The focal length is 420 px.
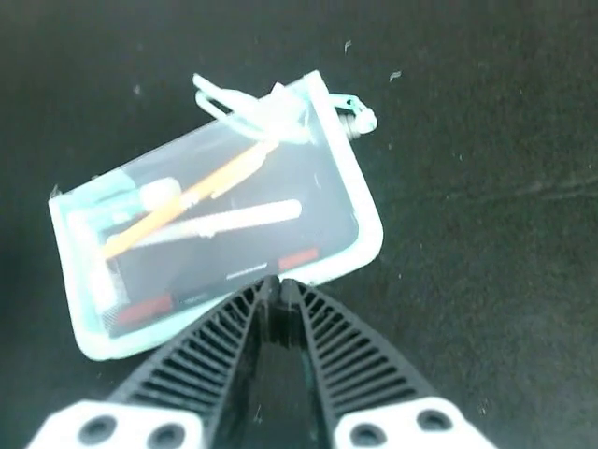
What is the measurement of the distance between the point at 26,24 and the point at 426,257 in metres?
0.48

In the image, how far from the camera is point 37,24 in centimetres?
44.7

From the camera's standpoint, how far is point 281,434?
0.25m

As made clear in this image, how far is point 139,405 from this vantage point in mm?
82

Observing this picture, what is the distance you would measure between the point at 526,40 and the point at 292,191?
19.2 centimetres

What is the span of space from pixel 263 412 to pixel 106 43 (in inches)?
14.25

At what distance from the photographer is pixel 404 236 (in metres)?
0.27

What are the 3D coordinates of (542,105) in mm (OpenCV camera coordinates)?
(158, -74, 275)

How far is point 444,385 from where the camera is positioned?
237 mm

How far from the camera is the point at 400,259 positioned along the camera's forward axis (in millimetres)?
265

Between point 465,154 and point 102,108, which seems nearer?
point 465,154

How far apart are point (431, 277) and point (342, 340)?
0.562 ft

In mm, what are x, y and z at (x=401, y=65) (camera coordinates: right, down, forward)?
(76, -114, 314)

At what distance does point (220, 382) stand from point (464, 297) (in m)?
0.20

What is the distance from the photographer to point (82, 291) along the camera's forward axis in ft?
0.97

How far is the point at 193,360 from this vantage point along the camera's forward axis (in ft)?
0.32

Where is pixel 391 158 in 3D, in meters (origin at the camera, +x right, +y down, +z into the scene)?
(0.065, -0.042, 0.290)

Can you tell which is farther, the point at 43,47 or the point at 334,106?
the point at 43,47

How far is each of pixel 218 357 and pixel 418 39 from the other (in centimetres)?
29.6

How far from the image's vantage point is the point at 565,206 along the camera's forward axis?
0.25 meters

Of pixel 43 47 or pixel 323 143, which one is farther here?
pixel 43 47
